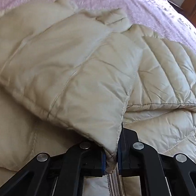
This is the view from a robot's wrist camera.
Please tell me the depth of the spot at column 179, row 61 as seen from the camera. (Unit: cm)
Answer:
Roughly 20.7 centimeters.
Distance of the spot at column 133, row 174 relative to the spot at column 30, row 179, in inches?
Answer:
About 2.2 inches.
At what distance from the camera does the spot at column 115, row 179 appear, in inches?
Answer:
Somewhere near 4.4 inches.
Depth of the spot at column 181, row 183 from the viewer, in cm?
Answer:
Close to 4.6 centimeters.
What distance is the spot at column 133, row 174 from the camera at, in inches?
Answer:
Roughly 2.6 inches from the viewpoint.
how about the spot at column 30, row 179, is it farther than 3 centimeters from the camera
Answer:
Yes.
